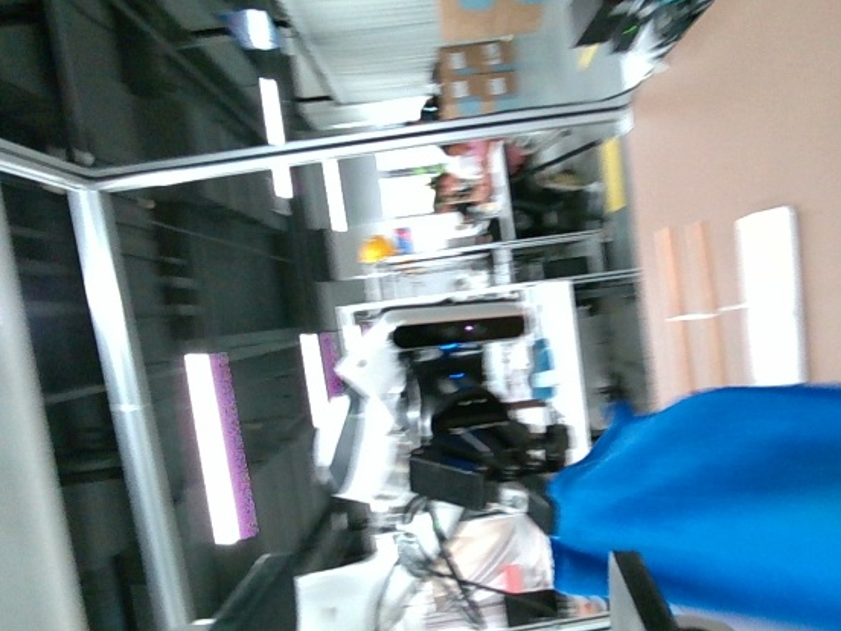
Q1. For alignment with the cloth at pixel (814, 506), would you move the gripper left or right?
A1. Right.

Q2. 1.5 in forward along the gripper axis — would that still leave it short of the cloth at pixel (814, 506)?
A2. Yes.

